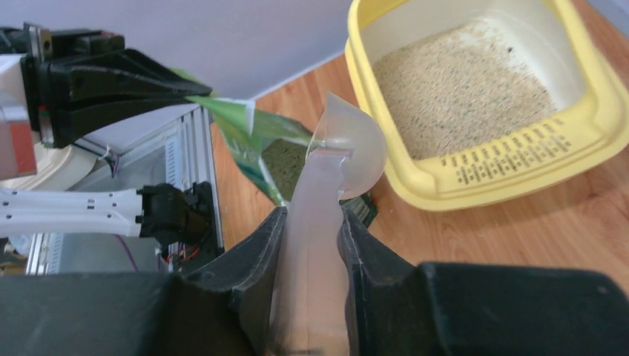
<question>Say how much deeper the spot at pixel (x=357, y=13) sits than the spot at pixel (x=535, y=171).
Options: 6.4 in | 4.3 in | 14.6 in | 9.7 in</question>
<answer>4.3 in</answer>
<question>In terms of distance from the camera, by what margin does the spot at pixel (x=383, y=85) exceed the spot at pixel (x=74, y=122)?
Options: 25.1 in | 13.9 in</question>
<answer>13.9 in</answer>
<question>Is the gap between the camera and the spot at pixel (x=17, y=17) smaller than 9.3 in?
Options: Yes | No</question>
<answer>No</answer>
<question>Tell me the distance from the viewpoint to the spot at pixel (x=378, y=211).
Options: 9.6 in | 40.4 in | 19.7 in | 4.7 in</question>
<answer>19.7 in</answer>
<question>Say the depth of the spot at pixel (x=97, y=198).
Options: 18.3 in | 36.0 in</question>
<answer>18.3 in</answer>
